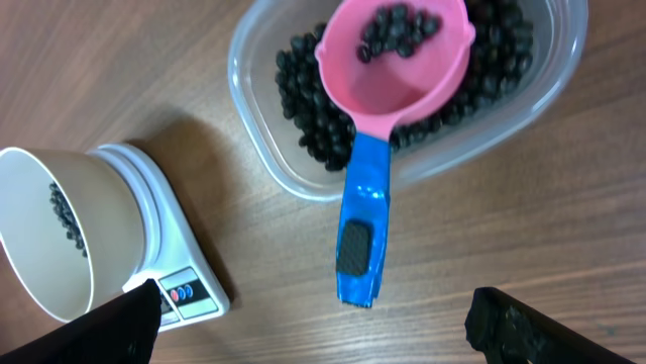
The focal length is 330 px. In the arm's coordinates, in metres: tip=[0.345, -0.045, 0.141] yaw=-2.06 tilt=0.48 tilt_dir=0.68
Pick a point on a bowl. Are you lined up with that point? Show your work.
Bowl: at (71, 282)
Spot straight below the gripper: (381, 225)
Error right in the picture ≈ -0.337 m
Error up in the picture ≈ -0.133 m
Picture right, in the arm's axes = (cos(yaw), sin(yaw)) = (cos(-2.06), sin(-2.06)) = (-0.470, -0.883)
Picture up, in the arm's axes = (-sin(yaw), cos(yaw)) = (0.883, -0.470)
Move = error right * picture right + error up * picture up = -0.337 * (-0.470, -0.883) + (-0.133) * (0.883, -0.470) = (0.041, 0.360) m
Target = tip + move = (0.345, -0.045) + (0.041, 0.360) = (0.386, 0.315) m
Distance to move = sqrt(0.041^2 + 0.360^2) = 0.362 m
Lined up (within 0.02 m)? 0.362 >= 0.02, so no
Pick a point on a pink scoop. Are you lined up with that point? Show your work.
Pink scoop: at (389, 91)
Spot straight below the gripper: (381, 225)
Error right in the picture ≈ -0.010 m (as if seen from straight overhead; perspective puts the point's pixel right of the landing spot)
Error up in the picture ≈ 0.061 m
Picture right, in the arm's axes = (cos(yaw), sin(yaw)) = (cos(-2.06), sin(-2.06)) = (-0.470, -0.883)
Picture up, in the arm's axes = (-sin(yaw), cos(yaw)) = (0.883, -0.470)
Move = error right * picture right + error up * picture up = -0.010 * (-0.470, -0.883) + 0.061 * (0.883, -0.470) = (0.059, -0.020) m
Target = tip + move = (0.345, -0.045) + (0.059, -0.020) = (0.404, -0.065) m
Distance to move = sqrt(0.059^2 + (-0.020)^2) = 0.062 m
Lined up (within 0.02 m)? 0.062 >= 0.02, so no
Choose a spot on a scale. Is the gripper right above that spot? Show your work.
Scale: at (174, 264)
Spot straight below the gripper: (381, 225)
Error right in the picture ≈ -0.235 m
Error up in the picture ≈ -0.110 m
Picture right, in the arm's axes = (cos(yaw), sin(yaw)) = (cos(-2.06), sin(-2.06)) = (-0.470, -0.883)
Picture up, in the arm's axes = (-sin(yaw), cos(yaw)) = (0.883, -0.470)
Move = error right * picture right + error up * picture up = -0.235 * (-0.470, -0.883) + (-0.110) * (0.883, -0.470) = (0.013, 0.259) m
Target = tip + move = (0.345, -0.045) + (0.013, 0.259) = (0.358, 0.214) m
Distance to move = sqrt(0.013^2 + 0.259^2) = 0.259 m
Lined up (within 0.02 m)? 0.259 >= 0.02, so no
